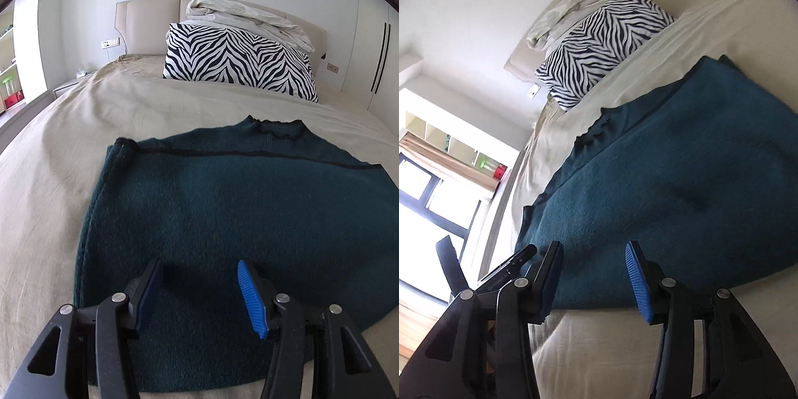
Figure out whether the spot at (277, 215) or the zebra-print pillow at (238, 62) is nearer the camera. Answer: spot at (277, 215)
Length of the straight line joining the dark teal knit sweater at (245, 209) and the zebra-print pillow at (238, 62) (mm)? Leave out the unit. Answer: 606
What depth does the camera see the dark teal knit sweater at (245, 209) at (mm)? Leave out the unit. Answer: 154
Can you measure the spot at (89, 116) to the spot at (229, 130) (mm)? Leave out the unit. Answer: 274
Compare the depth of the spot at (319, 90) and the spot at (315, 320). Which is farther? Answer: spot at (319, 90)
